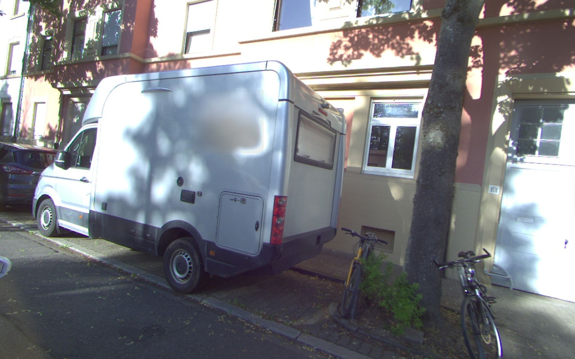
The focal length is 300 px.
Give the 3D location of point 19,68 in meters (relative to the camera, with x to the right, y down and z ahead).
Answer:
(-13.98, -5.93, 15.32)

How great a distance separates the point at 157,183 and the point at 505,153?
20.4 feet

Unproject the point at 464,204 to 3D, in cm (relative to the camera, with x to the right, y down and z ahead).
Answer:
(349, 33, 587)

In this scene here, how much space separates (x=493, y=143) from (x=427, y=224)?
3.35m

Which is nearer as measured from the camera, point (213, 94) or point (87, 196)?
point (213, 94)

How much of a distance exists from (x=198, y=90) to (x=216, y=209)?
1.46 meters

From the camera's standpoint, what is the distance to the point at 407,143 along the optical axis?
11402 millimetres

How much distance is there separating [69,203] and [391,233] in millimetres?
6354

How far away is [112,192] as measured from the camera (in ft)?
14.9

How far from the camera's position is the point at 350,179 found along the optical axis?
22.7 ft

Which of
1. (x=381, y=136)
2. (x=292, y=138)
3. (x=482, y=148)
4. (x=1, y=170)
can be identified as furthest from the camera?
(x=381, y=136)

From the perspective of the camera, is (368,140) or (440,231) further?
(368,140)

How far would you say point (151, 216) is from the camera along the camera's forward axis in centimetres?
409

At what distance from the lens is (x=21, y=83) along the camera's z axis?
1503 cm

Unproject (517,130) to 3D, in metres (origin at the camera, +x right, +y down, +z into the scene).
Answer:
(4.54, -1.09, 5.86)

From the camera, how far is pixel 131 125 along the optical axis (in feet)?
14.2

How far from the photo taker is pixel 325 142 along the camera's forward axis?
4328mm

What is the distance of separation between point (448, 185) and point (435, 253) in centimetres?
79

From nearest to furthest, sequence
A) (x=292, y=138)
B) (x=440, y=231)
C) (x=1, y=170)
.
(x=292, y=138) → (x=440, y=231) → (x=1, y=170)

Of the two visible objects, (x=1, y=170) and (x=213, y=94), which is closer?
(x=213, y=94)

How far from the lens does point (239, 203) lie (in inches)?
132

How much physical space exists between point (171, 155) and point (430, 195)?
332cm

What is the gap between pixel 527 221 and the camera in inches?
227
